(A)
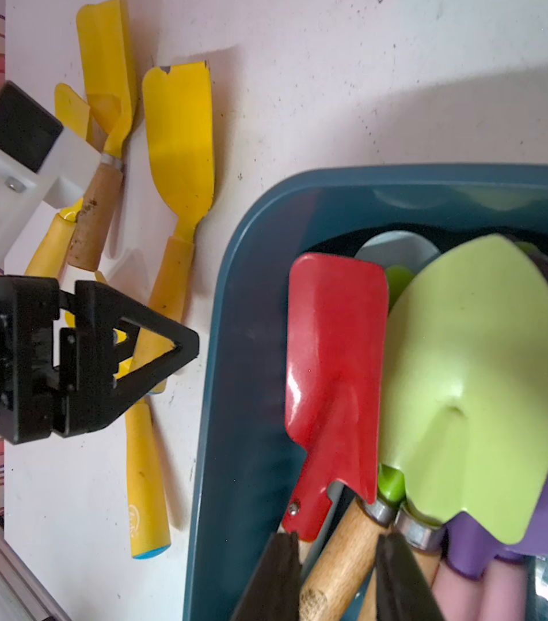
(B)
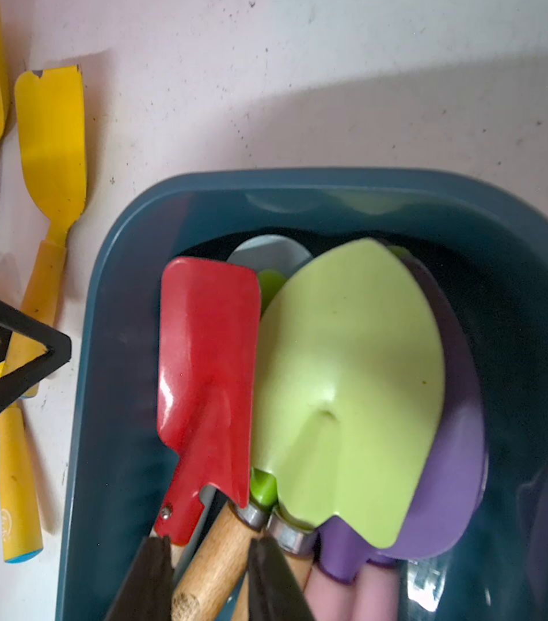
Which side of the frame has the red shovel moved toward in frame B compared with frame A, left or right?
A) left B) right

A

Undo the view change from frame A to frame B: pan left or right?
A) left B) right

A

